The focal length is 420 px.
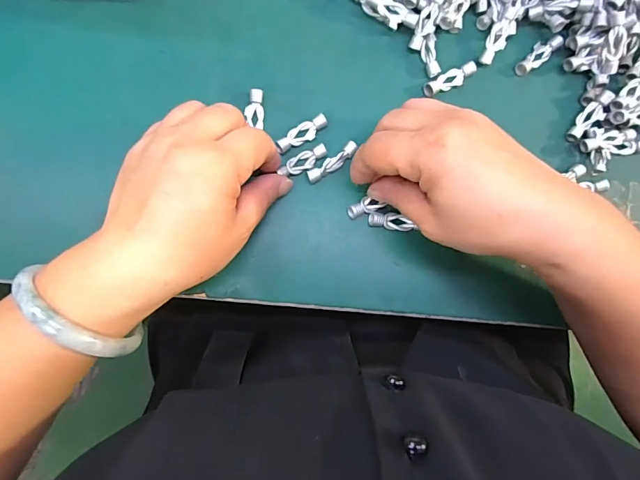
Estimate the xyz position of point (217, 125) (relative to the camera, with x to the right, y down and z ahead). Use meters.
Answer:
(-0.053, -0.059, 0.218)

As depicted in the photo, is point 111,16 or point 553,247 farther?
point 111,16

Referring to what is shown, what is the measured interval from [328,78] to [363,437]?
0.223m

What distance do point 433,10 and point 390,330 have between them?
229 millimetres

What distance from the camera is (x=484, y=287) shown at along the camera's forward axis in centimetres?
29.0

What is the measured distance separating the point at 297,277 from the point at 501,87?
0.638 ft

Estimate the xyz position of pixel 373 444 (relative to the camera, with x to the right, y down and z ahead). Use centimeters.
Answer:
(2.1, 8.1, 16.5)

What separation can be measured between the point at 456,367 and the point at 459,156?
0.150 metres

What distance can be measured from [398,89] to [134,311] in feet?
0.713

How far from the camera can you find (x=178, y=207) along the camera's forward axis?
19.9cm

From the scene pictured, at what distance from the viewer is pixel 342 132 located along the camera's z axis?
0.931 feet

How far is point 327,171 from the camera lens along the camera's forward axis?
0.275m

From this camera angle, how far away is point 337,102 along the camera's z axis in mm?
285

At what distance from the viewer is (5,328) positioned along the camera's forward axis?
0.661 ft

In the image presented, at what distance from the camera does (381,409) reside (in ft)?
0.606

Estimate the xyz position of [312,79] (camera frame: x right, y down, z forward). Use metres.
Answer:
(-0.005, -0.109, 0.283)

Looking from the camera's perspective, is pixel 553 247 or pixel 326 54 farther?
pixel 326 54

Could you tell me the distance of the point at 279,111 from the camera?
10.96 inches

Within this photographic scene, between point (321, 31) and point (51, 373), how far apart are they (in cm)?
25.9

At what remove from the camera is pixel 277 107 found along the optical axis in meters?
0.279
